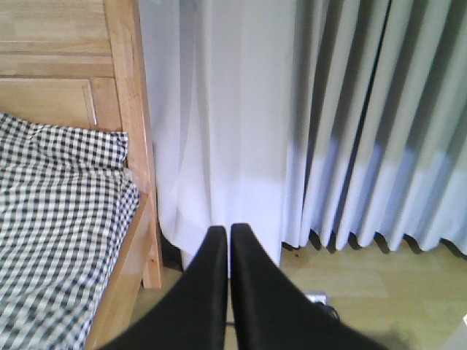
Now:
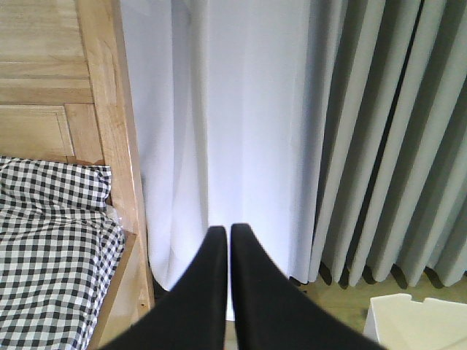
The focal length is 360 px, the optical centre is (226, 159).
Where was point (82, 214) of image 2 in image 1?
[104, 172]
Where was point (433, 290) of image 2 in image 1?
[413, 255]
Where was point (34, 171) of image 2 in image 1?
[63, 135]
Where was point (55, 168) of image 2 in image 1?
[80, 133]
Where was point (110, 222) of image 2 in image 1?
[127, 180]
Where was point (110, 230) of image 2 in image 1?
[127, 186]
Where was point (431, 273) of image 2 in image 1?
[412, 242]
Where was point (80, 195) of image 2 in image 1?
[102, 156]
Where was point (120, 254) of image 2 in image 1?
[135, 207]
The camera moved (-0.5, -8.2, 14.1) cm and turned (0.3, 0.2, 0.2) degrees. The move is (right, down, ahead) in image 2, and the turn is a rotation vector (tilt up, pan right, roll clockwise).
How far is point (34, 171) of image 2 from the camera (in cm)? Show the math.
In image 1: (63, 135)
Lens distortion: small
With the camera's turn undone = (63, 135) rotated by (-0.3, -0.2, -0.2) degrees = (61, 137)
Disparity in y = 137 - 171 = -34 px
Pixels from centre = 137 - 159 = -22 px
Depth = (focal length × move down - pixels from centre × move ahead) / disparity = (360 × (-8.2) - (-22) × 14.1) / (-34) = (-2952 - (-310.2)) / (-34) = -2641.8 / (-34) = 77.7 cm
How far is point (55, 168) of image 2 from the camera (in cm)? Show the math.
In image 1: (80, 133)
Lens distortion: small
With the camera's turn undone = (80, 133) rotated by (-0.3, -0.2, -0.2) degrees = (79, 135)
Disparity in y = 135 - 168 = -33 px
Pixels from centre = 135 - 159 = -24 px
Depth = (focal length × move down - pixels from centre × move ahead) / disparity = (360 × (-8.2) - (-24) × 14.1) / (-33) = (-2952 - (-338.4)) / (-33) = -2613.6 / (-33) = 79.2 cm
